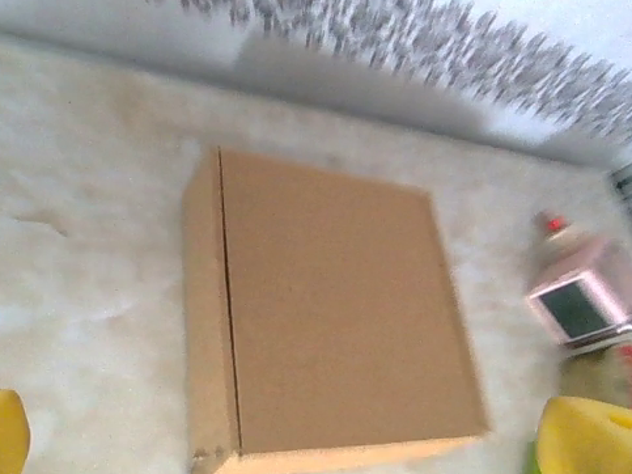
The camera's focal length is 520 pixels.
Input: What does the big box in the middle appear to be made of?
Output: It appears to be made of cardboard.
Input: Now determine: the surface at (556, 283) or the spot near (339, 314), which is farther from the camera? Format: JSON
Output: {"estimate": "surface at (556, 283)"}
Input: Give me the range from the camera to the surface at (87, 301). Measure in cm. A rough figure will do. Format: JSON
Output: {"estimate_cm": 25}
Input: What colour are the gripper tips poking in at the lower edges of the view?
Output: The gripper tips are yellow.
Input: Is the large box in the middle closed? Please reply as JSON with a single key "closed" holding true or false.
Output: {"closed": true}
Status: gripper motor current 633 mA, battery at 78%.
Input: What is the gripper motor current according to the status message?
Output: 633 mA
